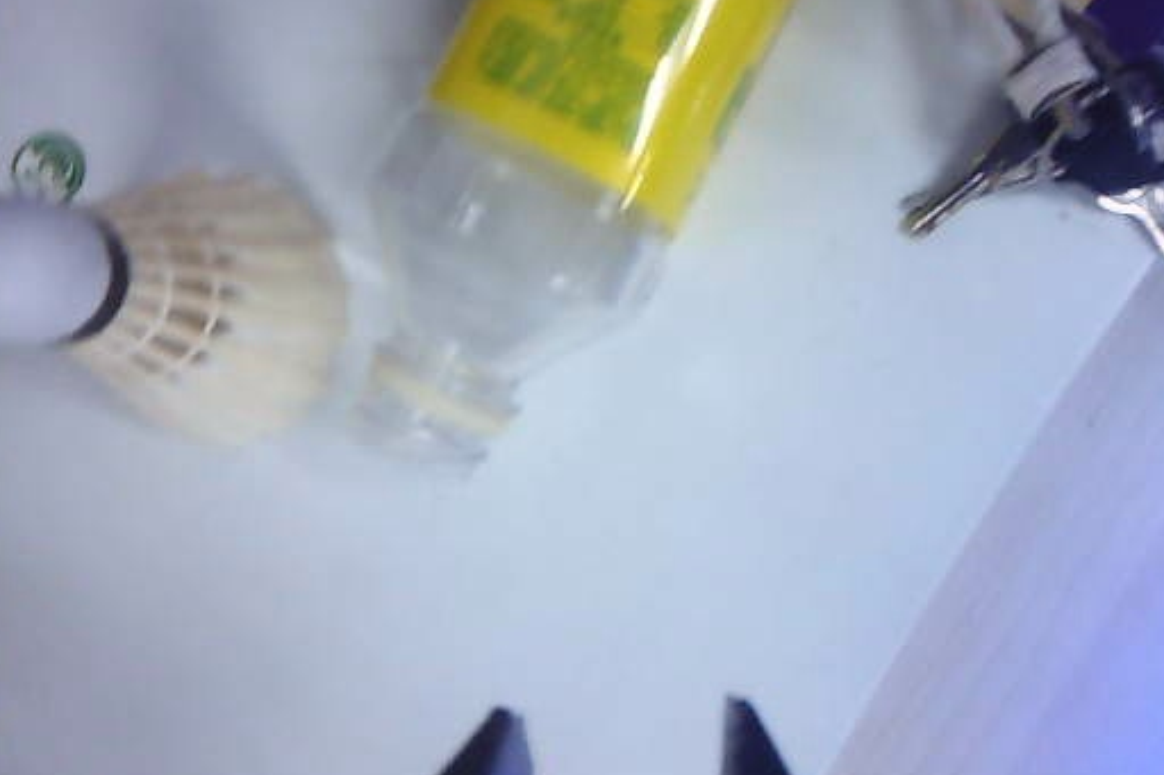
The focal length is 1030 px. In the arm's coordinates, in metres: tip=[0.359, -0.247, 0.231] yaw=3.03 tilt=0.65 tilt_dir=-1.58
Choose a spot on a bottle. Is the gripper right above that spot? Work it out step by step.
Bottle: pixel (535, 187)
Going straight down, the gripper lands at: (737, 568)
Offset right in the picture ~ -0.036 m
Offset up in the picture ~ 0.076 m
Picture right, in the arm's axes = (cos(yaw), sin(yaw)) = (cos(3.03), sin(3.03)) = (-0.994, 0.111)
Picture up, in the arm's axes = (-sin(yaw), cos(yaw)) = (-0.111, -0.994)
Move = offset right * picture right + offset up * picture up = -0.036 * (-0.994, 0.111) + 0.076 * (-0.111, -0.994) = (0.027, -0.080) m
Target = tip + move = (0.359, -0.247) + (0.027, -0.080) = (0.386, -0.327) m
Distance to move = sqrt(0.027**2 + (-0.080)**2) = 0.084 m
Lined up (within 0.02 m)? 0.084 >= 0.02, so no
